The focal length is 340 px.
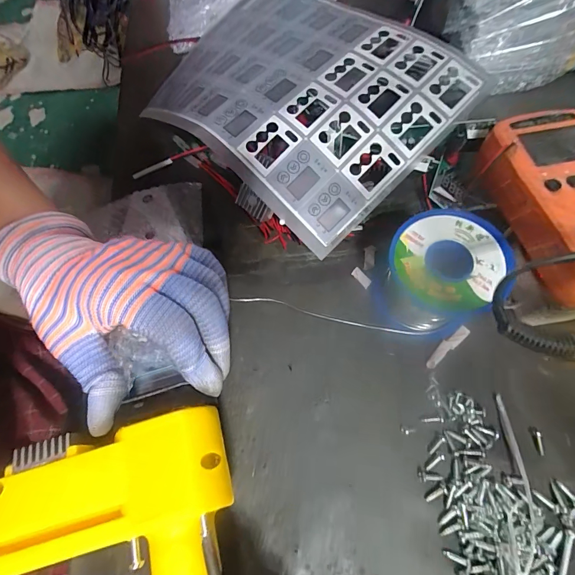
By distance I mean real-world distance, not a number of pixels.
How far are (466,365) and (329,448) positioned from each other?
107mm

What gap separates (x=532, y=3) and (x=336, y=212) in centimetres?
23.9

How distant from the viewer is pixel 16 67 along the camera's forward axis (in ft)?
5.12

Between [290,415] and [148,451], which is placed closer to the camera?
[148,451]

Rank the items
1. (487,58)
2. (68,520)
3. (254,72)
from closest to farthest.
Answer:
1. (68,520)
2. (254,72)
3. (487,58)

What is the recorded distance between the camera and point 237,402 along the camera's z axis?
23.0cm

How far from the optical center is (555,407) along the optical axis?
22.9cm

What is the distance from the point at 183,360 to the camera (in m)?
0.19

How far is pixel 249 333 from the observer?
24.4 centimetres

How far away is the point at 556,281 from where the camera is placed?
21.2cm

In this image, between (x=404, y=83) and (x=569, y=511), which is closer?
(x=569, y=511)

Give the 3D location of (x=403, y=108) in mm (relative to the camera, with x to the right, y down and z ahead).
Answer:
(84, -131, 247)

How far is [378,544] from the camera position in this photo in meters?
0.20

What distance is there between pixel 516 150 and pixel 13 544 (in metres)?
0.35

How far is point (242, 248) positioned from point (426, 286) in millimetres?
142

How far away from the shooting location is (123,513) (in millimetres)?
165

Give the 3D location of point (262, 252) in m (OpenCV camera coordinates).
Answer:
(-0.021, -0.028, 0.271)

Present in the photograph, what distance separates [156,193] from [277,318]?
0.15 m

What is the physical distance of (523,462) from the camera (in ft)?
0.71

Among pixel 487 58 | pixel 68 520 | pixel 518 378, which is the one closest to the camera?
pixel 68 520

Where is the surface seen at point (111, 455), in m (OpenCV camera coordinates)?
(-0.091, 0.086, 0.175)

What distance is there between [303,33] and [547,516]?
0.38 meters
